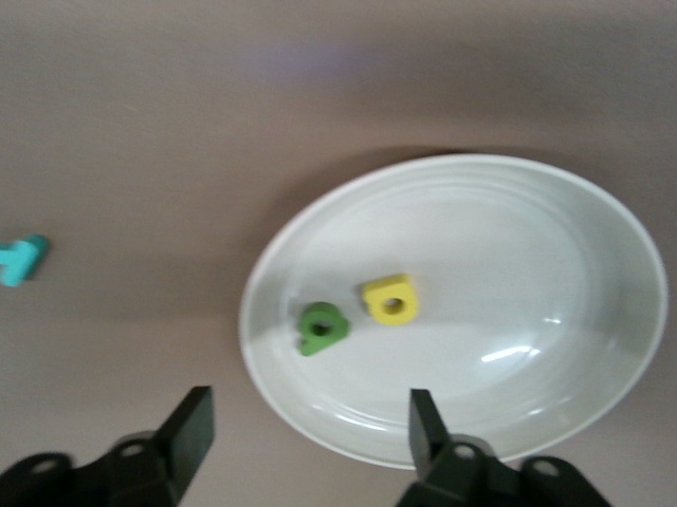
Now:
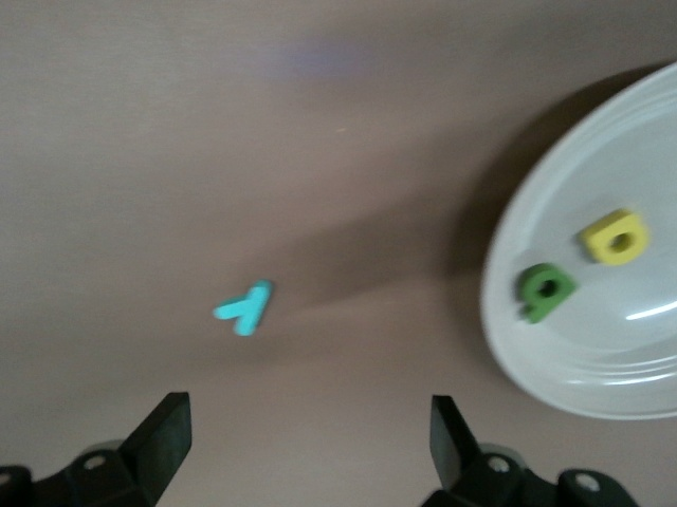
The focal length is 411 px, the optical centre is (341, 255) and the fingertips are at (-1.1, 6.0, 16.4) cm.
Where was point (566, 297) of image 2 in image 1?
[338, 340]
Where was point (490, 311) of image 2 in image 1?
[245, 325]
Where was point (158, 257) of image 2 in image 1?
out of view
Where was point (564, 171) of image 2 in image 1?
[349, 223]
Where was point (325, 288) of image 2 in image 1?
[107, 265]
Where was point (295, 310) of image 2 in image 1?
[71, 275]
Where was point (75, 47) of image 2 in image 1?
out of view
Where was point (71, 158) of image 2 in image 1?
out of view
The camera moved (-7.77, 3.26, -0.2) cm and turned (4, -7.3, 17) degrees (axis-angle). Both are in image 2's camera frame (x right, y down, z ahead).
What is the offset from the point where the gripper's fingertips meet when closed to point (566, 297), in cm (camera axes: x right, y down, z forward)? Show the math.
Match in image 1: (338, 340)
Lens distortion: small
With the camera's turn undone = (338, 340) rotated by (-4, 7.3, -17) degrees = (420, 360)
Disparity in x = 420 - 566 = -146 px
Pixels from centre = 420 - 341 = 79 px
Depth = (focal length · move right - pixels from centre · move ahead) / disparity = (411 · (-7.77) - 79 · (-0.2)) / (-146) = (-3193.47 - (-15.8)) / (-146) = -3177.67 / (-146) = 21.8 cm
Right of the camera = (x - centre x) · depth / focal length = (566 - 341) · 21.8 / 411 = 11.9 cm
Down from the camera = (y - centre y) · depth / focal length = (297 - 255) · 21.8 / 411 = 2.2 cm
Offset = (right, down, depth) - fingertips = (11.9, 2.2, 21.8) - (-1.1, 6.0, 16.4) = (13.0, -3.8, 5.4) cm
Between the fingers? no
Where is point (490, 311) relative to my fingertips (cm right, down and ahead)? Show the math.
Match in image 1: (245, 325)
Lens distortion: small
With the camera's turn undone = (245, 325) rotated by (-4, 7.3, -17) degrees = (326, 370)
Disparity in x = 326 - 490 = -164 px
Pixels from centre = 326 - 341 = -15 px
Depth = (focal length · move right - pixels from centre · move ahead) / disparity = (411 · (-7.77) - (-15) · (-0.2)) / (-164) = (-3193.47 - 3) / (-164) = -3196.47 / (-164) = 19.5 cm
Right of the camera = (x - centre x) · depth / focal length = (490 - 341) · 19.5 / 411 = 7.1 cm
Down from the camera = (y - centre y) · depth / focal length = (311 - 255) · 19.5 / 411 = 2.7 cm
Offset = (right, down, depth) - fingertips = (7.1, 2.7, 19.5) - (-1.1, 6.0, 16.4) = (8.2, -3.3, 3.1) cm
Between the fingers? no
